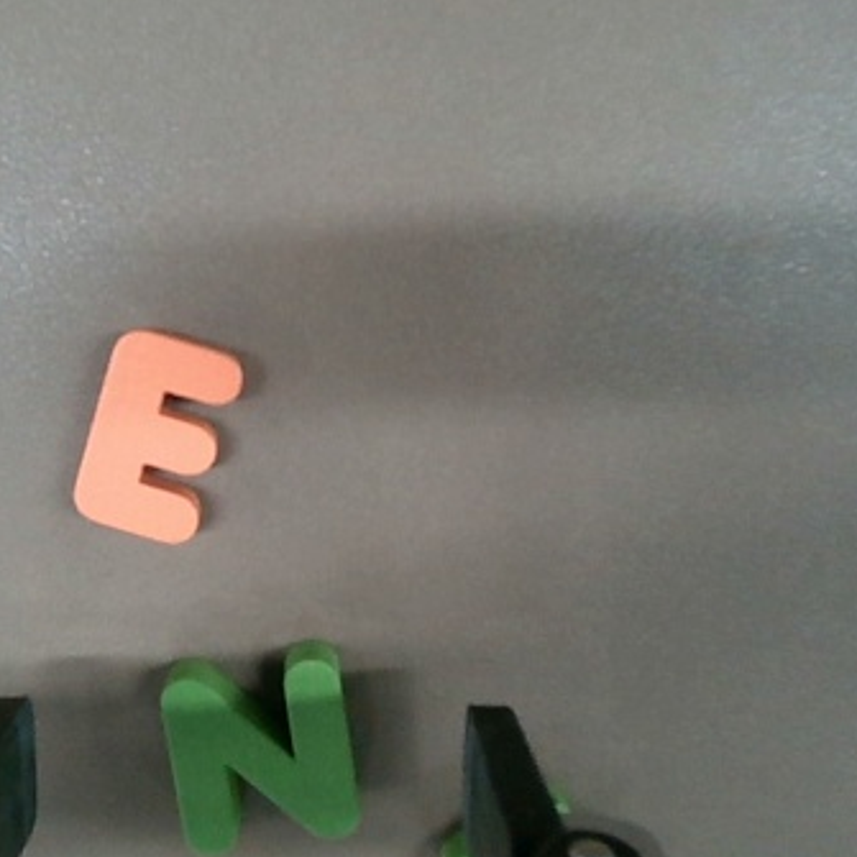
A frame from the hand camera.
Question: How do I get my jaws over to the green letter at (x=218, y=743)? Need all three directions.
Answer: Left by 0.5 cm, then up by 0.5 cm, then back by 0.0 cm

